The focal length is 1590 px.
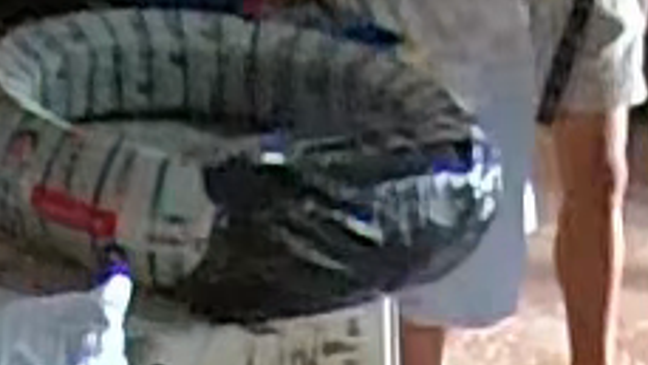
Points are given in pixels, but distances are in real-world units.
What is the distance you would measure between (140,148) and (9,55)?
190 millimetres

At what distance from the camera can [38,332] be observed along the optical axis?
1023 millimetres

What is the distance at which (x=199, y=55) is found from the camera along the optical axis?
1634 millimetres

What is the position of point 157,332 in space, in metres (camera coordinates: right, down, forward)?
(-0.126, 0.113, 1.192)

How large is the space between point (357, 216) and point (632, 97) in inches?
66.15

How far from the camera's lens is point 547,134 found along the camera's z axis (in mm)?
2632

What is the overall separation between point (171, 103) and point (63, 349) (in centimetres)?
69.1

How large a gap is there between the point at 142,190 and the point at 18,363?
0.26m

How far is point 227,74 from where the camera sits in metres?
1.65

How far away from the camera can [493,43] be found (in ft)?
6.55

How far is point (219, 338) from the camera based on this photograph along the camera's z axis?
1.22 m

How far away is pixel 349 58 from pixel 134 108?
0.27m

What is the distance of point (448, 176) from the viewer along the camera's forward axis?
4.359ft

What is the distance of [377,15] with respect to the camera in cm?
195.5

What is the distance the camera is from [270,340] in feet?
4.06

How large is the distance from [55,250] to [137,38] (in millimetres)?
341

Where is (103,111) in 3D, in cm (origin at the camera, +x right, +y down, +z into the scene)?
(-22.6, -7.3, 161.5)

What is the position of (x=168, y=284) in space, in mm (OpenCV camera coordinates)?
(-120, 79, 1222)
